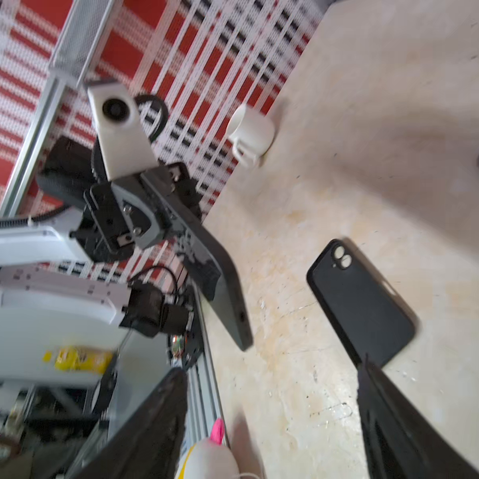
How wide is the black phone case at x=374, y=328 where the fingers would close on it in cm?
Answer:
7.5 cm.
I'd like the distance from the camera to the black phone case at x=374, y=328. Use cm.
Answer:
28.8 cm.
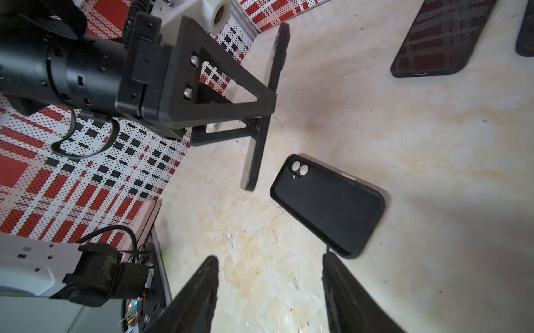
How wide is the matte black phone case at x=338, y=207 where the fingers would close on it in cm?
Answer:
7.4 cm.
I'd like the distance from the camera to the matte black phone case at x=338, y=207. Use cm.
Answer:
21.9 cm.
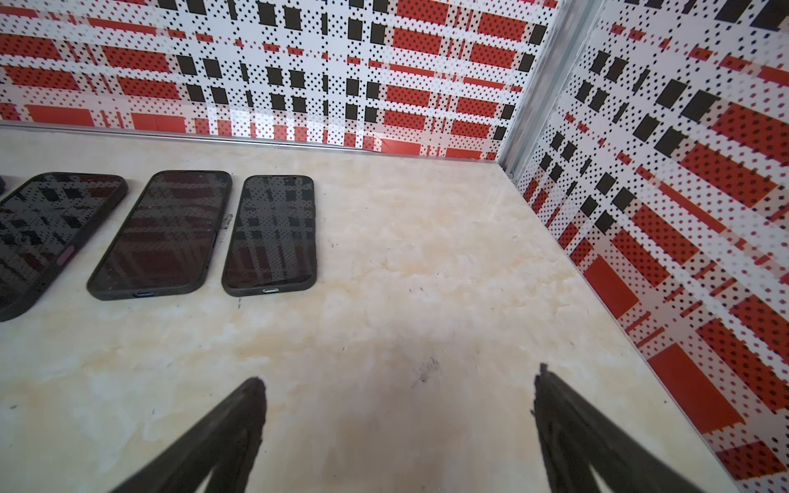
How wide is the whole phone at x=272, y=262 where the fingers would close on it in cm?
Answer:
7.3 cm.
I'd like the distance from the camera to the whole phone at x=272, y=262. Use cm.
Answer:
24.0 cm.
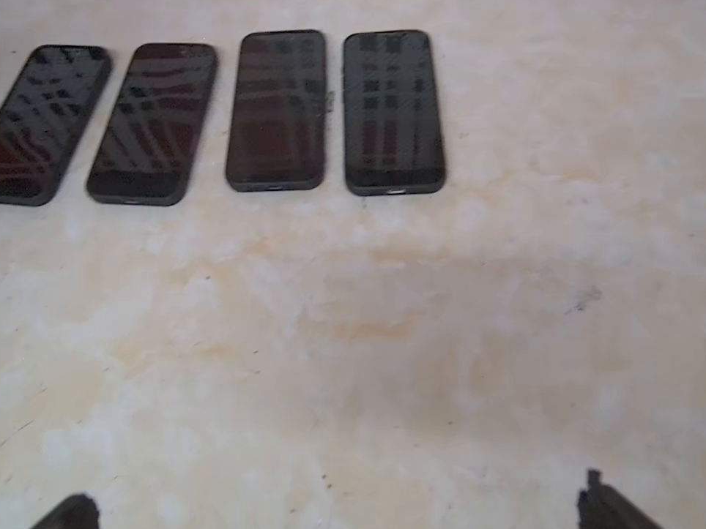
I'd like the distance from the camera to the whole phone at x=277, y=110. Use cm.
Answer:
38.4 cm.
